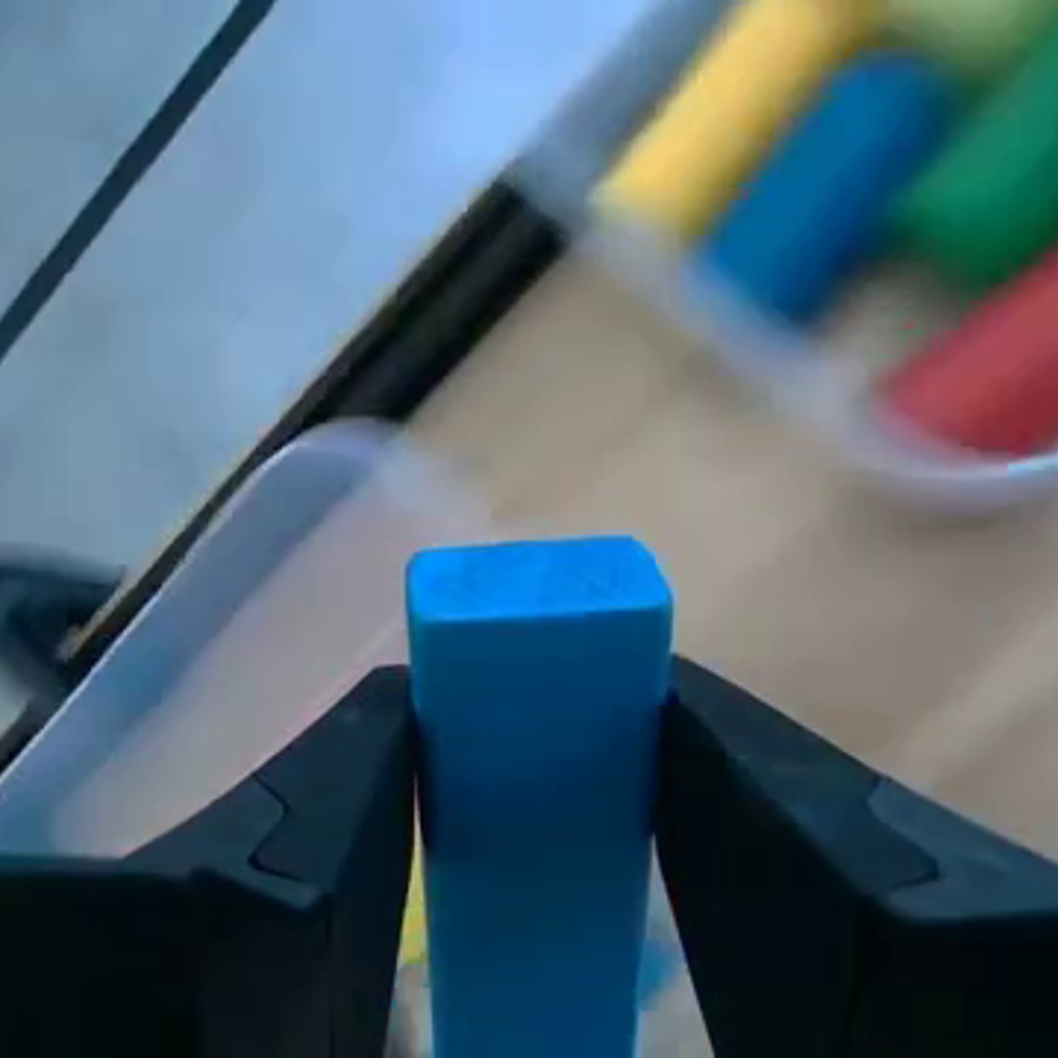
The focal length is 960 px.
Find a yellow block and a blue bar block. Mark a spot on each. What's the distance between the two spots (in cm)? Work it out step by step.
Yellow block: at (771, 54), depth ≈ 21.2 cm
Blue bar block: at (803, 221), depth ≈ 20.5 cm
Offset across the image ≈ 4.1 cm
Depth offset = 21.2 − 20.5 = 0.7 cm
Straight-line distance = √(offset across the image² + depth offset²) = √(4.1² + 0.7²) = 4.2 cm
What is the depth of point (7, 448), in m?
1.626
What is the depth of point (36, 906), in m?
0.034
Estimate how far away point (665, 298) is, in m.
0.247
